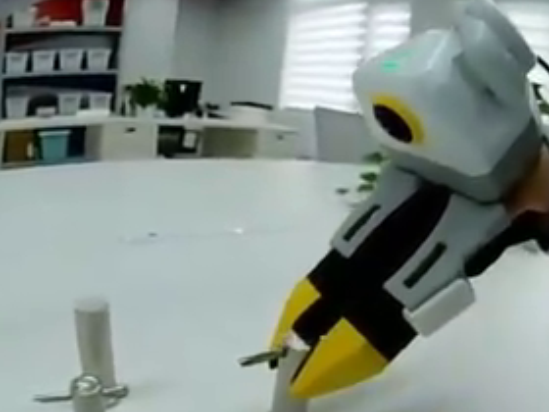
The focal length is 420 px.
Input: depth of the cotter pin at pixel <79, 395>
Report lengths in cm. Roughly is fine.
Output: 13 centimetres
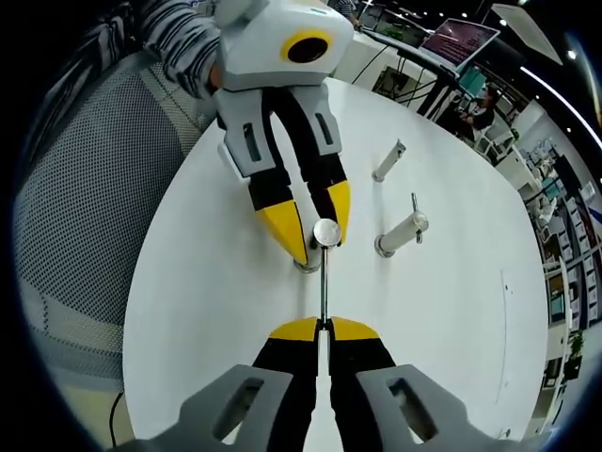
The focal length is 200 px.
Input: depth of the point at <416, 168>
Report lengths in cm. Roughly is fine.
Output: 30 centimetres
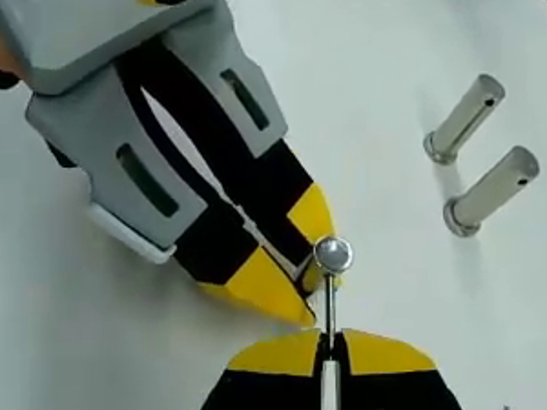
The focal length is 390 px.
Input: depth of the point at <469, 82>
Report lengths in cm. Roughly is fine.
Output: 28 centimetres
